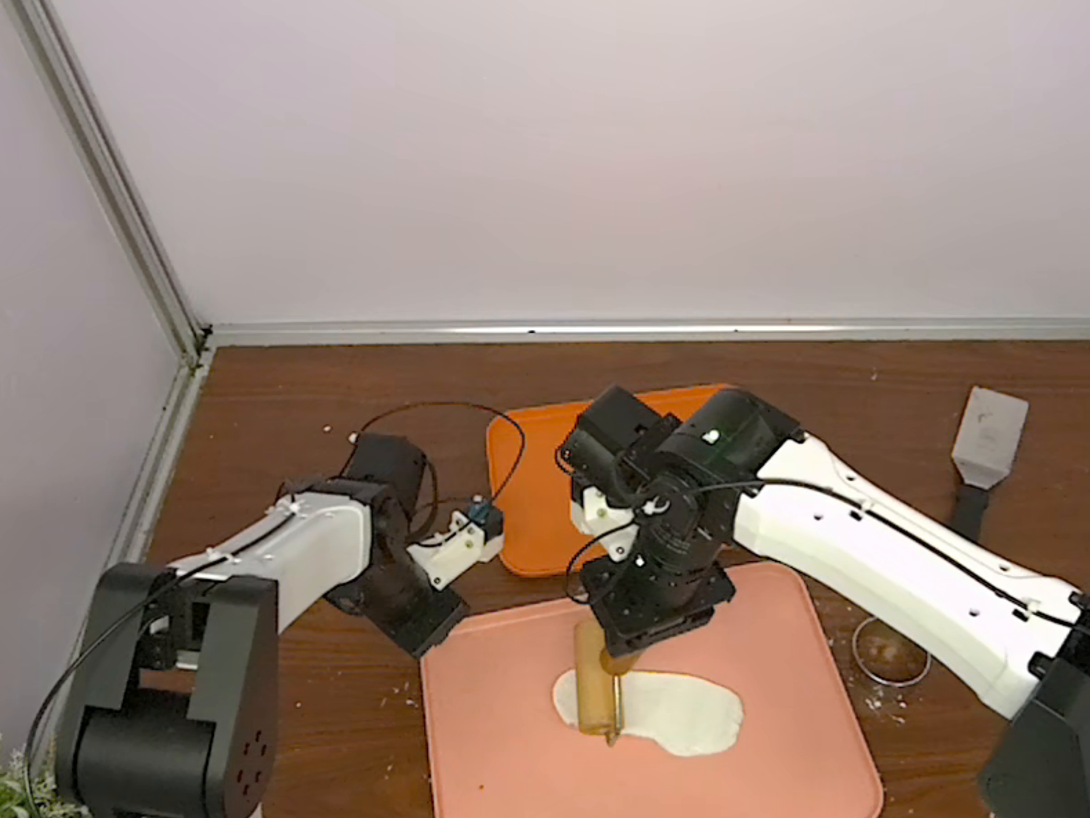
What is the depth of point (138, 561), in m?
0.540
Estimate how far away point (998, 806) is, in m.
0.548
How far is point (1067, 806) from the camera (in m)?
0.505
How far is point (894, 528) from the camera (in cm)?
54.4
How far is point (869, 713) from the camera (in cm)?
91.5
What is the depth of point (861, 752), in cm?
88.6
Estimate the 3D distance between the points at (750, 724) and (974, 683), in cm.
40.7
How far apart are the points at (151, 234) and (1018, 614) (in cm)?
102.6
